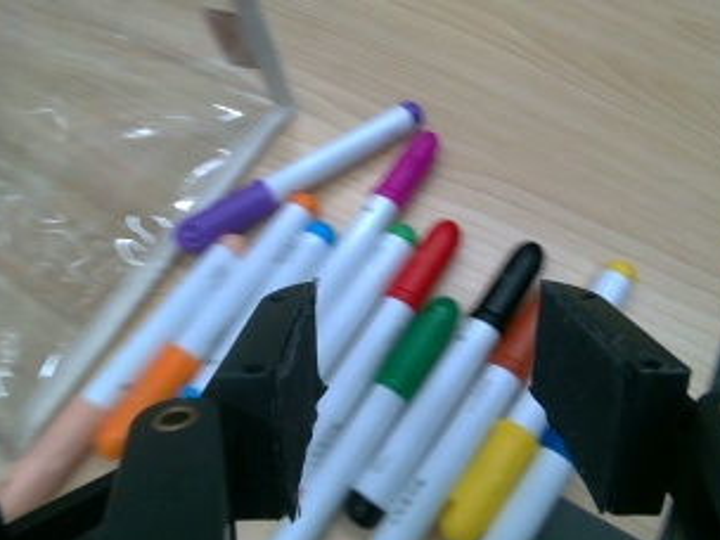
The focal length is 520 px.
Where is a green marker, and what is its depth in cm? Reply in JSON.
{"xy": [403, 361], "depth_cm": 20.1}
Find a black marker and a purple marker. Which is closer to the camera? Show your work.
Black marker: at (474, 325), depth: about 20.6 cm
Purple marker: at (290, 178), depth: about 23.7 cm
Comparison: 20.6 < 23.7
Answer: black marker
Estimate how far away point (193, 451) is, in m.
0.062
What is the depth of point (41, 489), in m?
0.187
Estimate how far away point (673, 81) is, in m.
0.284
